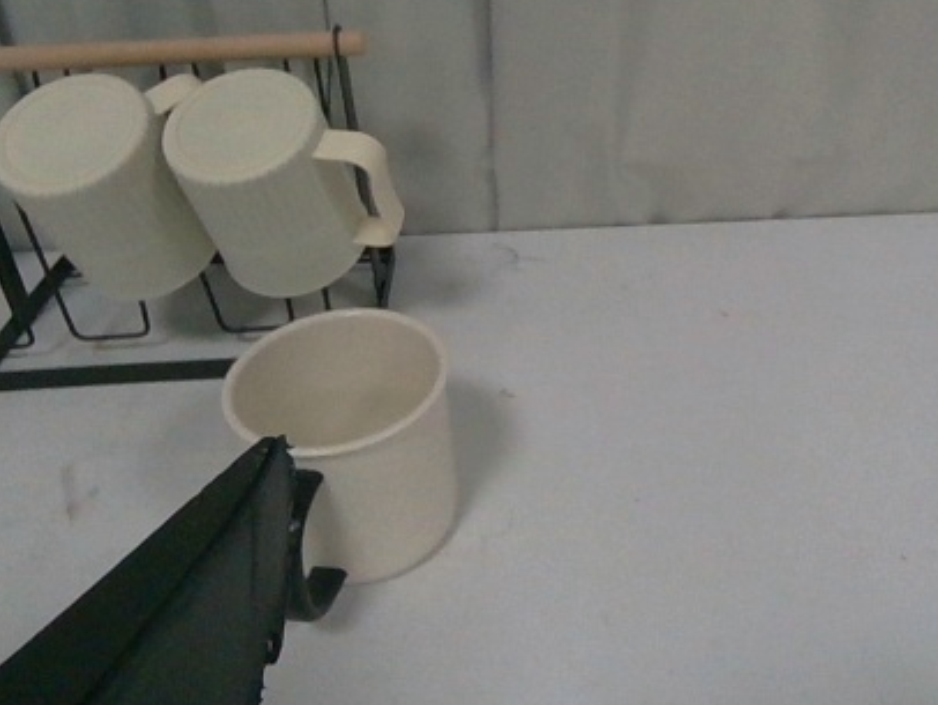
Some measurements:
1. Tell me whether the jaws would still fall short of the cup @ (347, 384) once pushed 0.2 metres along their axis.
Yep
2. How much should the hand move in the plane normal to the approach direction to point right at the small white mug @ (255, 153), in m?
To line the gripper up with the small white mug @ (255, 153) in its own frame, it should move 0.148 metres left and 0.110 metres down.
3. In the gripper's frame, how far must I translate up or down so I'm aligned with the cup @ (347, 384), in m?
In the gripper's own frame, the vertical correction needed to align with the cup @ (347, 384) is 0.216 metres down.
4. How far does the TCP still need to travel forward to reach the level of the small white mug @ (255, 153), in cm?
31.0 centimetres more.
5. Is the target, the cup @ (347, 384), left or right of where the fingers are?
Should be left.
